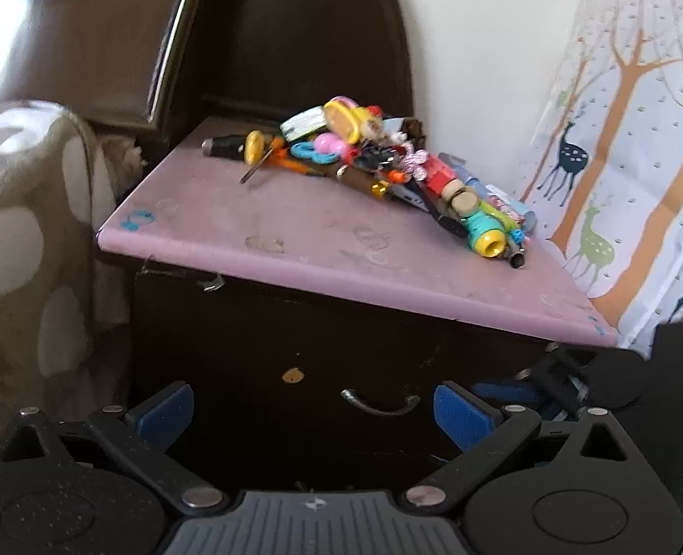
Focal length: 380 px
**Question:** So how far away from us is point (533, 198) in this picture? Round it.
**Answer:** 50 cm or so.

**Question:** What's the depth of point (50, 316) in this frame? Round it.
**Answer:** I'd say 22 cm.

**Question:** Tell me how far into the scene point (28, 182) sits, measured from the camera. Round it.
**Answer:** About 20 cm.

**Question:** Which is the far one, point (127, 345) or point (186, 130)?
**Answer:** Point (186, 130), it's more distant.

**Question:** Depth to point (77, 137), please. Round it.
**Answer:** Somewhere near 27 cm.

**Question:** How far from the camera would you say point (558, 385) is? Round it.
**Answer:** About 22 cm from the camera.

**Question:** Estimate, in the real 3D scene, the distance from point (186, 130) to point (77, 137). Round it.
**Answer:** It comes to 16 cm.

